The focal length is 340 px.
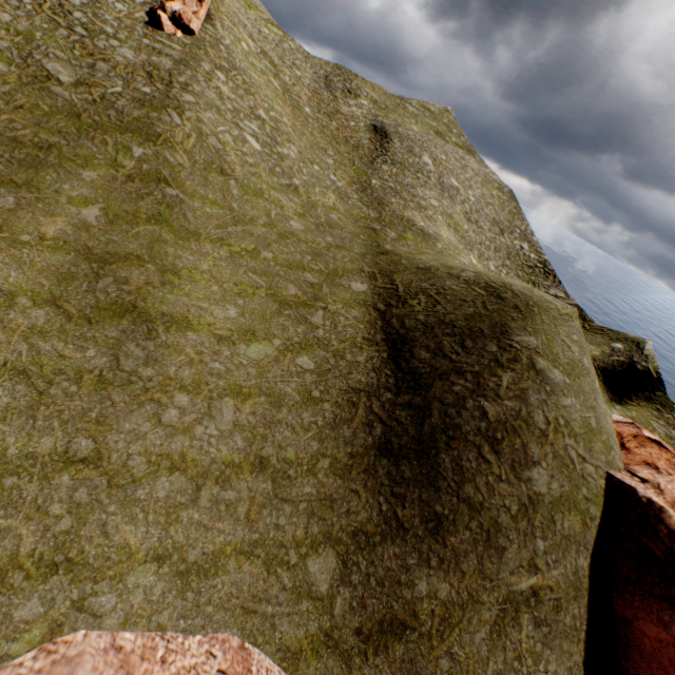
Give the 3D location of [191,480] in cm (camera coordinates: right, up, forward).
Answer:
(-577, -564, 1333)

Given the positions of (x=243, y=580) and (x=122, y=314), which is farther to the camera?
(x=122, y=314)

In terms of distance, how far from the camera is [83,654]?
31.9 ft

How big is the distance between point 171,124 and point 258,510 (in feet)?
76.9

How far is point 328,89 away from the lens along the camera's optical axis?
44688 mm

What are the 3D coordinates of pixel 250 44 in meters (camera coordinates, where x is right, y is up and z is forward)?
(-9.18, 30.89, 35.62)

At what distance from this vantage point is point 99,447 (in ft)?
41.0

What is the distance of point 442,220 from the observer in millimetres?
35281

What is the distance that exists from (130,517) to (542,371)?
1969 cm

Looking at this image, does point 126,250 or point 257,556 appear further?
point 126,250

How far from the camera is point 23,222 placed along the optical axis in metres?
15.3

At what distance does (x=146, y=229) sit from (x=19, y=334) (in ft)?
25.4

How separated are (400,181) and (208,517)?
35.4 meters

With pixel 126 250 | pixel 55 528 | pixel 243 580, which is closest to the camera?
pixel 55 528

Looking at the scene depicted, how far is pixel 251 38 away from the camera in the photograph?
120 ft

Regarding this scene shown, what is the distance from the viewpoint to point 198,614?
11656mm

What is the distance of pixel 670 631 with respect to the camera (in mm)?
15461

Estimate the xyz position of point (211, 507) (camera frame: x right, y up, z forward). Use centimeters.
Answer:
(-494, -668, 1323)

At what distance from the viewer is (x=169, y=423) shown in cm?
1388

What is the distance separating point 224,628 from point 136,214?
19187mm

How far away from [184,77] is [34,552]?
29.1 metres

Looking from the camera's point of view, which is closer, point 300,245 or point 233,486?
point 233,486

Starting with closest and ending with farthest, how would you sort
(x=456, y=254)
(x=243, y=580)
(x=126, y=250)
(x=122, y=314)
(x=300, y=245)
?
(x=243, y=580), (x=122, y=314), (x=126, y=250), (x=300, y=245), (x=456, y=254)
